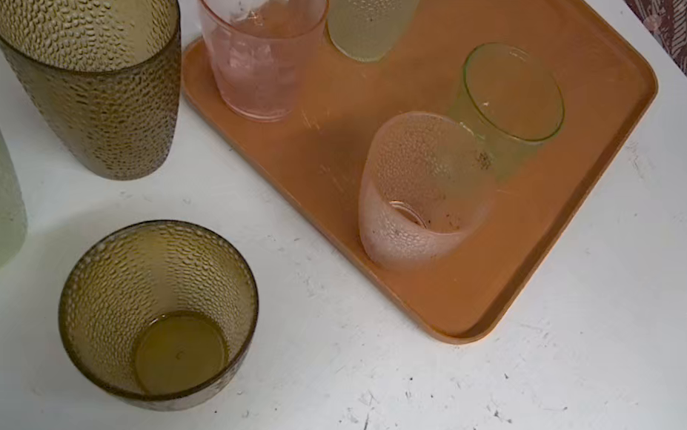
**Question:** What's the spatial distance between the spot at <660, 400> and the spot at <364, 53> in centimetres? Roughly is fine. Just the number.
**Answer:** 33

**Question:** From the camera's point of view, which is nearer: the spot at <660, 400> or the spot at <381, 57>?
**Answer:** spot at <660, 400>

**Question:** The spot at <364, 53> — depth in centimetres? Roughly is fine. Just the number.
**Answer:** 40

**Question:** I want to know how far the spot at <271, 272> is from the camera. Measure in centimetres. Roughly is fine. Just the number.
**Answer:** 32

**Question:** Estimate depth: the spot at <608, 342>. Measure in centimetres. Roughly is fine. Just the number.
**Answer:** 34

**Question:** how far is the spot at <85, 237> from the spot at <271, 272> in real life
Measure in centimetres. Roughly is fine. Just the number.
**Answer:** 10

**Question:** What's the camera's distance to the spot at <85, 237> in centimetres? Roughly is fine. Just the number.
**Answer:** 31

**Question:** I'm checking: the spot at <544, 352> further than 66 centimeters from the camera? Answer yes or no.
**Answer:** No.

